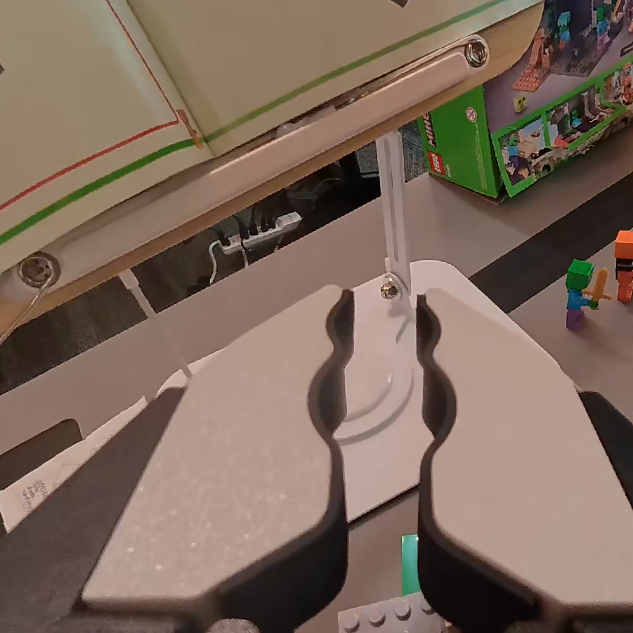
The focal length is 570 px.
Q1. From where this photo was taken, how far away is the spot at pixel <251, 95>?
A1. 8.5 inches

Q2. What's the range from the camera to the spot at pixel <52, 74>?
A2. 7.3 inches

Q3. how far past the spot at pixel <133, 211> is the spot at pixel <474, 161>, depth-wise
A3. 9.4 inches

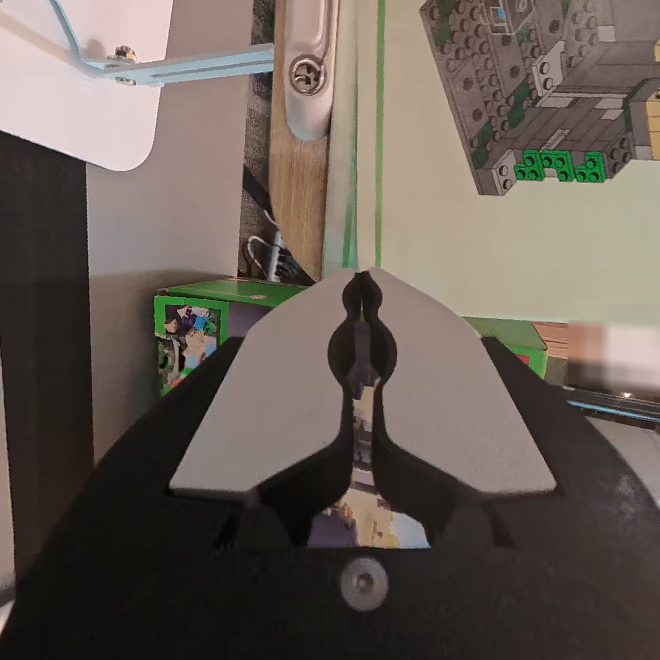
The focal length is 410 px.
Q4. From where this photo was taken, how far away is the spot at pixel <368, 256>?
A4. 5.7 inches

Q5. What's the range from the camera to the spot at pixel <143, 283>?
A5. 11.6 inches

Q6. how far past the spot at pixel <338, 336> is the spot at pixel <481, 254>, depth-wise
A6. 1.9 inches

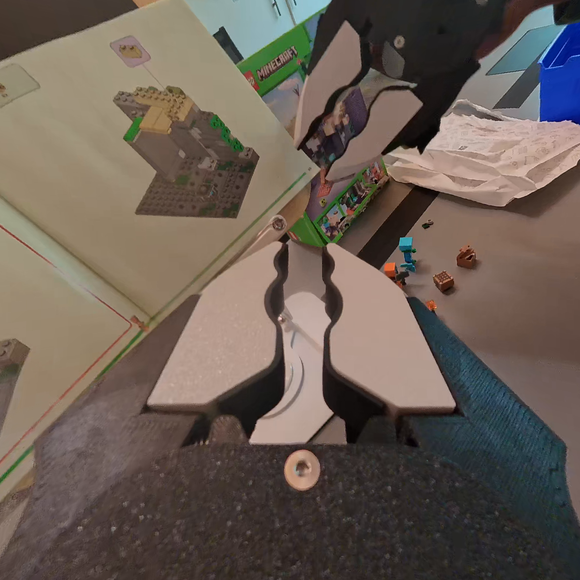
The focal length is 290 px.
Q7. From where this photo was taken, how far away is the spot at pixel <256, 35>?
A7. 159.9 inches

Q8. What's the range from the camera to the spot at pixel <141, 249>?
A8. 8.3 inches

